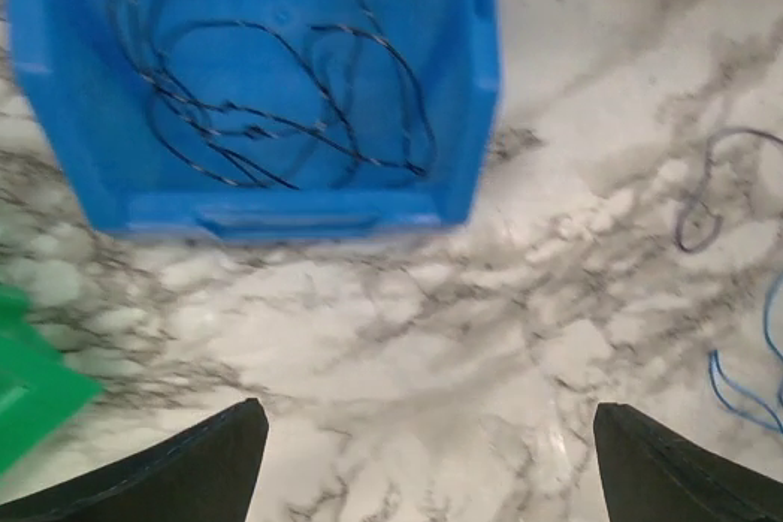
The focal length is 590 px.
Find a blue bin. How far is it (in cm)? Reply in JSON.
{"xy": [141, 165], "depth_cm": 24.5}
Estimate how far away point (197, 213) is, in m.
0.233
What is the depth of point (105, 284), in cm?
27.4
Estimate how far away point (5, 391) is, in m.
0.234
